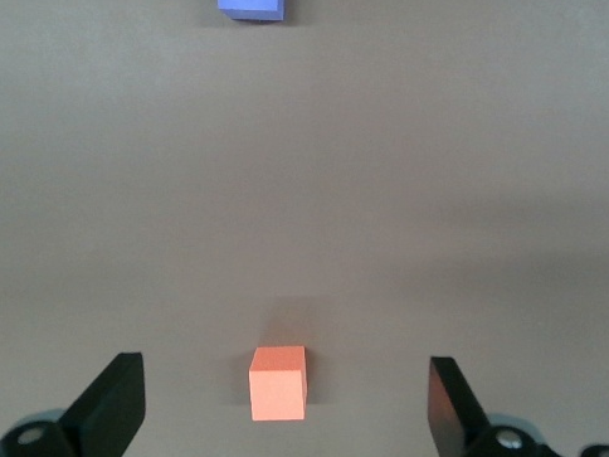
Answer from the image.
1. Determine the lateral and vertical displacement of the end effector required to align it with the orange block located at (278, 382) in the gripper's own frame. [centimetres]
It's 3.6cm left and 20.4cm down.
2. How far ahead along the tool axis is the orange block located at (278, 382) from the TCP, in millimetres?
Still 367mm.
